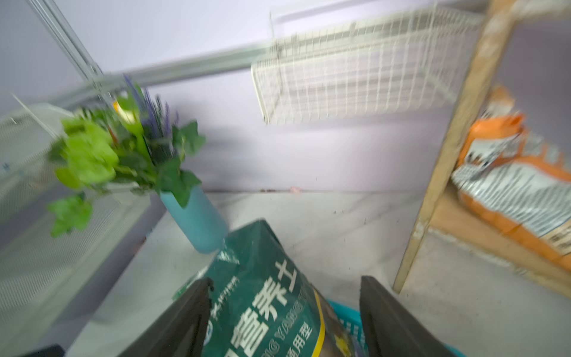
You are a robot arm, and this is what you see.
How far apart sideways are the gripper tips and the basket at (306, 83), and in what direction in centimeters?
4.7 right
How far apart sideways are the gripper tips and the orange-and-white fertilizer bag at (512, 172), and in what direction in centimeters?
24.2 right
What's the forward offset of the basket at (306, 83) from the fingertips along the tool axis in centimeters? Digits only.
39.2
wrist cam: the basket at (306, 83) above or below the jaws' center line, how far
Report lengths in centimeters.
6.0 up
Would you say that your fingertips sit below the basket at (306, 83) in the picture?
yes
